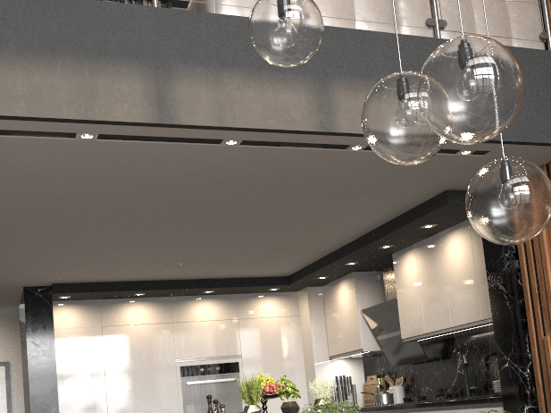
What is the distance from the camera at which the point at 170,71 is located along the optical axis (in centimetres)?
401

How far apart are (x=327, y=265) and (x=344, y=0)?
11.3 feet

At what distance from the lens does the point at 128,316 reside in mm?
8324

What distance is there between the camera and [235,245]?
22.2ft

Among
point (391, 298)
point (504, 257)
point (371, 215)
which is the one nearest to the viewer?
point (504, 257)

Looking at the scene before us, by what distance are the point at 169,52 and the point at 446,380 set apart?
173 inches

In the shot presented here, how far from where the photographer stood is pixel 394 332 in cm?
750

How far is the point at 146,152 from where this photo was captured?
4.30 m

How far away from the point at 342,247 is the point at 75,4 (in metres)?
3.87

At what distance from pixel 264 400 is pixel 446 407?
145 centimetres

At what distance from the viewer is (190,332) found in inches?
334

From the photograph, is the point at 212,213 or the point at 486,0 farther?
the point at 212,213

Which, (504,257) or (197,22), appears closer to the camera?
(197,22)

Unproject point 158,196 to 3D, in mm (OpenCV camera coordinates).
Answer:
(-743, -57, 5118)

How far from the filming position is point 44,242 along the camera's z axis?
19.9ft

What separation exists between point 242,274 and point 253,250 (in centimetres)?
121

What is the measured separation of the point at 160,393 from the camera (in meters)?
8.20

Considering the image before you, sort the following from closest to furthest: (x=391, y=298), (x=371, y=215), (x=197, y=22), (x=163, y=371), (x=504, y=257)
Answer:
(x=197, y=22) < (x=504, y=257) < (x=371, y=215) < (x=391, y=298) < (x=163, y=371)

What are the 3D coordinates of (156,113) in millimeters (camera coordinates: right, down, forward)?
(-568, -436, 3921)

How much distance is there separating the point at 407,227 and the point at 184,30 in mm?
2780

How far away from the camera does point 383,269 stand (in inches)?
307

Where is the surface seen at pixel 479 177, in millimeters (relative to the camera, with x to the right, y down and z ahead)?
(544, -78, 2083)

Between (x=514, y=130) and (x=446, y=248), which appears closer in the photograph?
(x=514, y=130)
